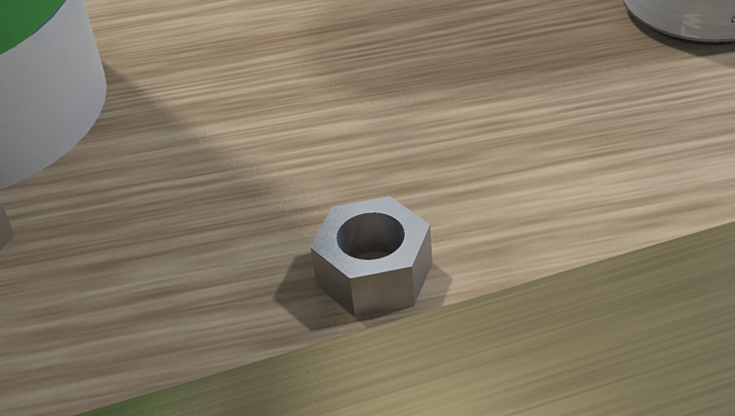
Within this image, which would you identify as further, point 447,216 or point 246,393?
point 447,216

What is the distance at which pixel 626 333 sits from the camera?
24.7cm

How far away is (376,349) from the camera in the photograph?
0.250 m

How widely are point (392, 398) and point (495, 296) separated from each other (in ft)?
0.120

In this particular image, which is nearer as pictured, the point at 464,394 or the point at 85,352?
the point at 464,394

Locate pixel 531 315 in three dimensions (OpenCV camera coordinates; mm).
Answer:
(37, 24, 253)

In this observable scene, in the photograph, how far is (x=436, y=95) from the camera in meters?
0.336

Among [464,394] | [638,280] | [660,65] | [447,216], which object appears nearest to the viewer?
[464,394]

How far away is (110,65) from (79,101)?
3.6cm

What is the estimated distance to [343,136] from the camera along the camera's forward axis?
32.5 centimetres

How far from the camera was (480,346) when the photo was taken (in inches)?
9.76

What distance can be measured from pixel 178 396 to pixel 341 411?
0.036 m

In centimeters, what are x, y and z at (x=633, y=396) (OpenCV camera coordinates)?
(5.5, 3.9, 23.5)

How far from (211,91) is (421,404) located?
0.146 metres

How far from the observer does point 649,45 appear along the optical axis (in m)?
0.346

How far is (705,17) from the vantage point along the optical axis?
33.3 centimetres

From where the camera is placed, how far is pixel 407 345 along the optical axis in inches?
9.83
